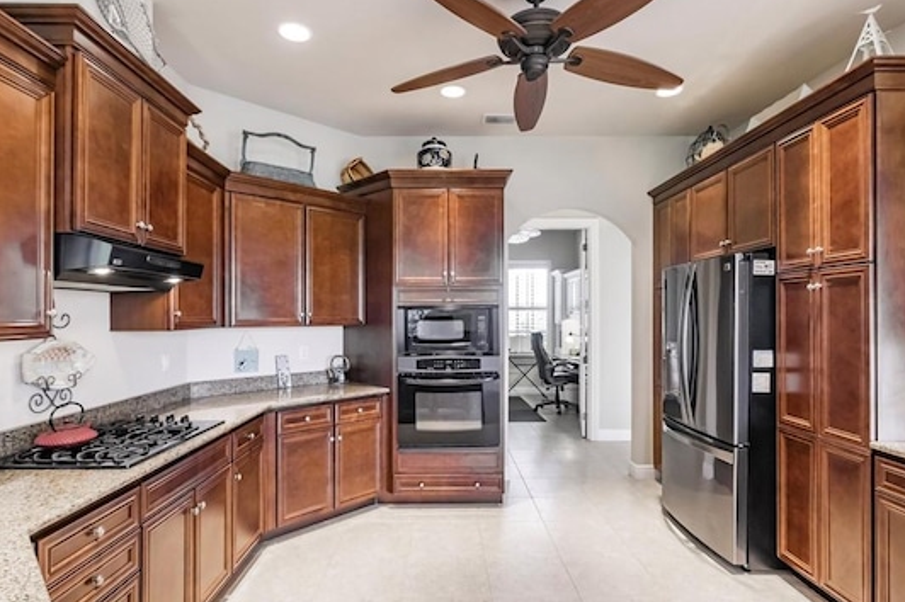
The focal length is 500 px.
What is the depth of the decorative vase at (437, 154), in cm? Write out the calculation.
Edges: (416, 153), (451, 153)
True size ≈ 26.7 cm
Size in pixels = 451 - 416 = 35 px
Depth = focal length × true size / size in pixels = 500 × 26.7 / 35 = 381.4 cm
